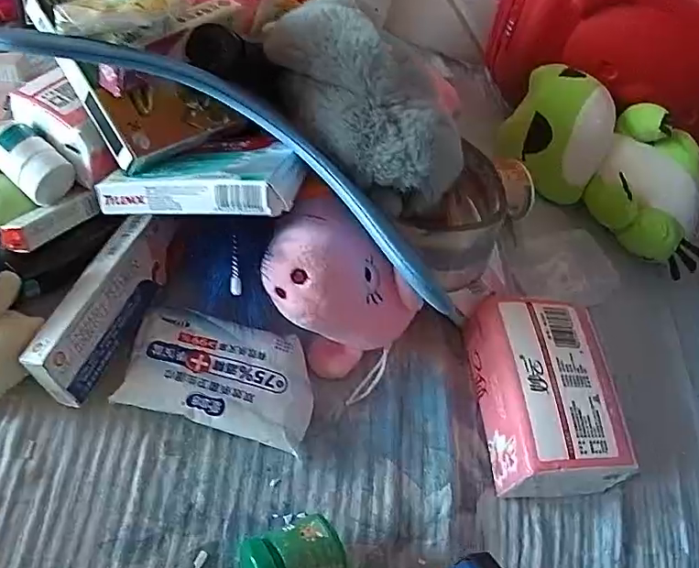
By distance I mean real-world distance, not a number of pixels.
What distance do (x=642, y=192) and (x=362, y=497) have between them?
1.234 ft

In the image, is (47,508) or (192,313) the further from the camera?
(192,313)

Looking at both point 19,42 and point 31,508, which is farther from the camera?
point 31,508

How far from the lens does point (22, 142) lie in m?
0.31

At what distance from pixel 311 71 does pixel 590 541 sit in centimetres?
32.7

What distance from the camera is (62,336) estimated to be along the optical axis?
0.27m

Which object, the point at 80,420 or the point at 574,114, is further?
the point at 574,114

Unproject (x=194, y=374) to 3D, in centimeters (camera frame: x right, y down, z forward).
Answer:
(-8.4, 4.9, 29.8)

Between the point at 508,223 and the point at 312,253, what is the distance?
250mm

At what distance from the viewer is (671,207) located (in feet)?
1.53

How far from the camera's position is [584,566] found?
30.7 centimetres

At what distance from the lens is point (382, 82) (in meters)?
0.29

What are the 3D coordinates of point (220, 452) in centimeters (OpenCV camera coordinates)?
(-7.0, 9.3, 29.6)

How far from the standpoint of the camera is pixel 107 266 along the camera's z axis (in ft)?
1.00

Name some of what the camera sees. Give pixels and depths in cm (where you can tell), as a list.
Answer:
- red case (629, 13)
- green frog plush (611, 159): 48.1 cm
- small green jar (295, 564): 23.2 cm
- pink tissue pack (556, 398): 31.3 cm

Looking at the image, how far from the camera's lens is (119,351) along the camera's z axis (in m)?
0.32

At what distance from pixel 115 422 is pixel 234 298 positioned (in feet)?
0.32

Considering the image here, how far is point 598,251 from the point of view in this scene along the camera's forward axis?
1.563 ft
